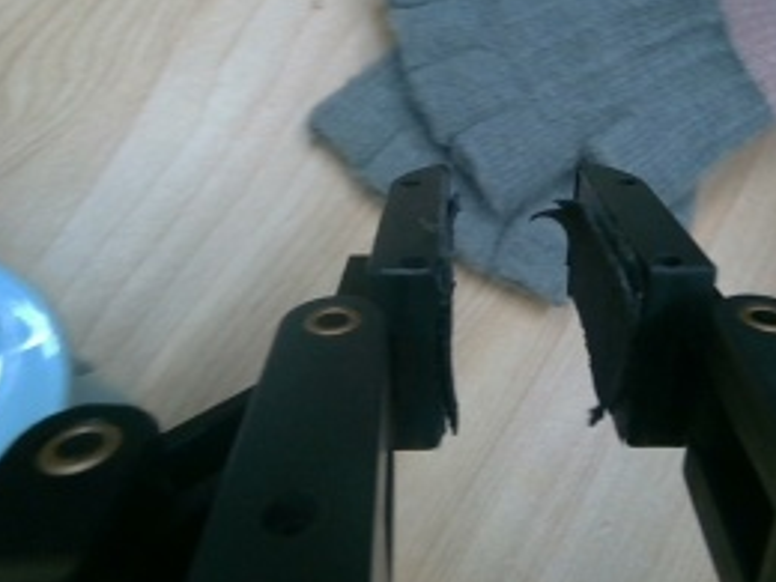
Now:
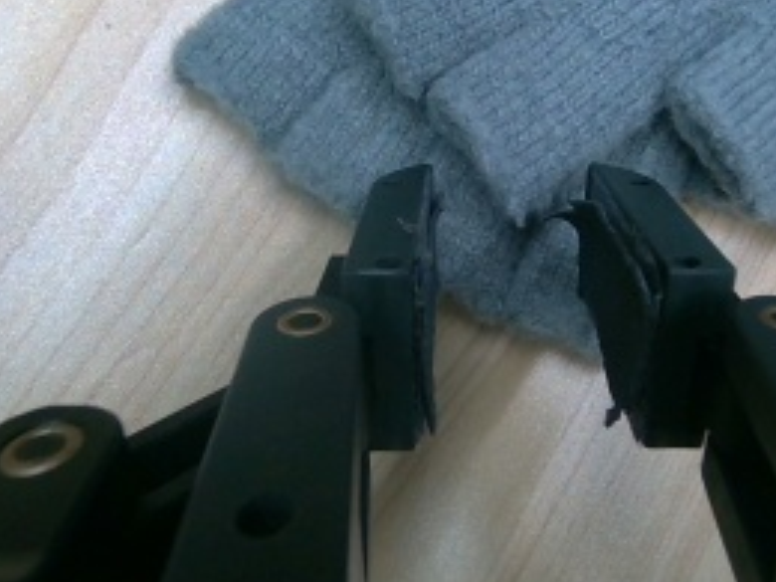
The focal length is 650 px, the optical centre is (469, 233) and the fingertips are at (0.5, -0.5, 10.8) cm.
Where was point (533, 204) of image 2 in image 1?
[507, 205]
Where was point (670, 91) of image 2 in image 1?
[585, 148]
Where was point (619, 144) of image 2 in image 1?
[558, 176]
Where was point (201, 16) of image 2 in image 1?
[325, 97]
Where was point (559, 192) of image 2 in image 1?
[522, 201]
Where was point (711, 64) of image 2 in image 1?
[609, 135]
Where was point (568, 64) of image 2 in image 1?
[529, 131]
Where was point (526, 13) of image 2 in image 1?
[507, 103]
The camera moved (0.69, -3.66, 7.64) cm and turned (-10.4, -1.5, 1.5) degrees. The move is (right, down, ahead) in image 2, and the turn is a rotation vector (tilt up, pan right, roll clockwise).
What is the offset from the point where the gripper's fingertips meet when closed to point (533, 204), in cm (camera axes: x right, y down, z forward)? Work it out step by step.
In image 1: (507, 205)
Lens distortion: small
With the camera's turn undone = (507, 205) rotated by (10.4, 1.5, -1.5) degrees = (523, 83)
Parallax in y = 83 − 204 = -121 px
Pixels from centre = 83 − 233 = -150 px
Depth = (focal length × move down − pixels from centre × move ahead) ÷ parallax = (650 × (-3.66) − (-150) × 7.64) ÷ (-121) = (-2379 − (-1146)) ÷ (-121) = -1233 ÷ (-121) = 10.2 cm
Right of the camera = (x − centre x) × depth ÷ focal length = (533 − 469) × 10.2 ÷ 650 = 1.0 cm
Down from the camera = (y − centre y) × depth ÷ focal length = (204 − 233) × 10.2 ÷ 650 = -0.5 cm
From the fingertips = (right, down, depth) − fingertips = (1.0, -0.5, 10.2) − (0.5, -0.5, 10.8) = (0.5, 0.0, -0.6) cm
Between the fingers? yes
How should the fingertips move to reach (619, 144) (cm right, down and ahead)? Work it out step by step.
In image 1: (558, 176)
Lens distortion: small
With the camera's turn undone = (558, 176) rotated by (10.4, 1.5, -1.5) degrees = (576, 51)
Parallax in y = 51 − 144 = -93 px
Pixels from centre = 51 − 233 = -182 px
Depth = (focal length × move down − pixels from centre × move ahead) ÷ parallax = (650 × (-3.66) − (-182) × 7.64) ÷ (-93) = (-2379 − (-1390.48)) ÷ (-93) = -988.52 ÷ (-93) = 10.6 cm
Right of the camera = (x − centre x) × depth ÷ focal length = (619 − 469) × 10.6 ÷ 650 = 2.4 cm
Down from the camera = (y − centre y) × depth ÷ focal length = (144 − 233) × 10.6 ÷ 650 = -1.5 cm
From the fingertips = (right, down, depth) − fingertips = (2.4, -1.5, 10.6) − (0.5, -0.5, 10.8) = (1.9, -1.0, -0.2) cm
Between the fingers? yes
